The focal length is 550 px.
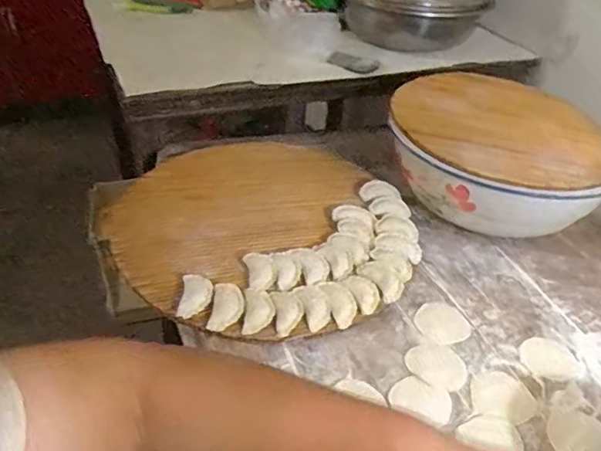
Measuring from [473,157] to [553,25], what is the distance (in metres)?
0.540

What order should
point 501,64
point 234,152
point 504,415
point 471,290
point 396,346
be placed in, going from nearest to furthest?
point 504,415 → point 396,346 → point 471,290 → point 234,152 → point 501,64

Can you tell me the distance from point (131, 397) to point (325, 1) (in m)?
1.093

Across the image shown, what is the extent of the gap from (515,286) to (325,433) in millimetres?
505

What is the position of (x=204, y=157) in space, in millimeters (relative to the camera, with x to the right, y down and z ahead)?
(-161, -115, 930)

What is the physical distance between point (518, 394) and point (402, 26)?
78.6 cm

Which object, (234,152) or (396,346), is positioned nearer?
(396,346)

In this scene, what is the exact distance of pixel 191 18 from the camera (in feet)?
4.363

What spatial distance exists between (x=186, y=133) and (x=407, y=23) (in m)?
0.508

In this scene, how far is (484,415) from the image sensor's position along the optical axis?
0.615 m

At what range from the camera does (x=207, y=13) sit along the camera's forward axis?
4.288 ft

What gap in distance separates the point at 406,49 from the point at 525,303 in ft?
2.125

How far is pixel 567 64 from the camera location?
1191 millimetres

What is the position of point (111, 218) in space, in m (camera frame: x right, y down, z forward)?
(-0.271, -0.009, 0.793)

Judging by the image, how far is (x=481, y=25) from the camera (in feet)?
3.768

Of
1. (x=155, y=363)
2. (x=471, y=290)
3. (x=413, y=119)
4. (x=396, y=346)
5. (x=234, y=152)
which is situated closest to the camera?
(x=155, y=363)

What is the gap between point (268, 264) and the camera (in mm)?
745

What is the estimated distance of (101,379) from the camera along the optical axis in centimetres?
35.5

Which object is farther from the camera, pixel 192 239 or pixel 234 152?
pixel 234 152

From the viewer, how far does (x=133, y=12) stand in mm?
1282

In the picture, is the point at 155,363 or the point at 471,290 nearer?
the point at 155,363

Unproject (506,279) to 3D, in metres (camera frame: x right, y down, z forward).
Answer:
(0.295, 0.078, 0.792)

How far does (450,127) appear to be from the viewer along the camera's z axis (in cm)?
84.9
